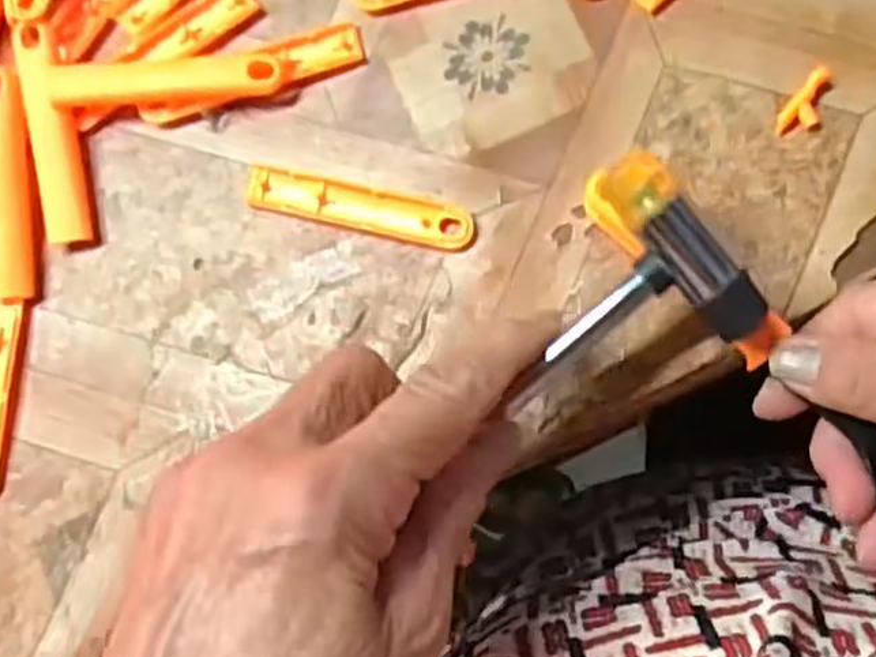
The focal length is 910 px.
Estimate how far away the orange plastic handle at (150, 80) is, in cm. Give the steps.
Edge pixels: (47, 91), (283, 73)
Physical span ~ 7.8 cm
Span in pixels = sqrt((283 - 47)**2 + (91 - 73)**2) = 237 px
Depth = focal length * physical span / span in pixels = 910 * 7.8 / 237 = 29.9 cm
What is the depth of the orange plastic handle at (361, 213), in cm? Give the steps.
Edge pixels: (249, 182), (476, 235)
Physical span ~ 7.5 cm
Span in pixels = sqrt((476 - 249)**2 + (235 - 182)**2) = 233 px
Depth = focal length * physical span / span in pixels = 910 * 7.5 / 233 = 29.3 cm
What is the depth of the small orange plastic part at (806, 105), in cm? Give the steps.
Edge pixels: (829, 70), (777, 135)
Physical span ~ 2.6 cm
Span in pixels = sqrt((829 - 777)**2 + (135 - 70)**2) = 83 px
Depth = focal length * physical span / span in pixels = 910 * 2.6 / 83 = 28.5 cm
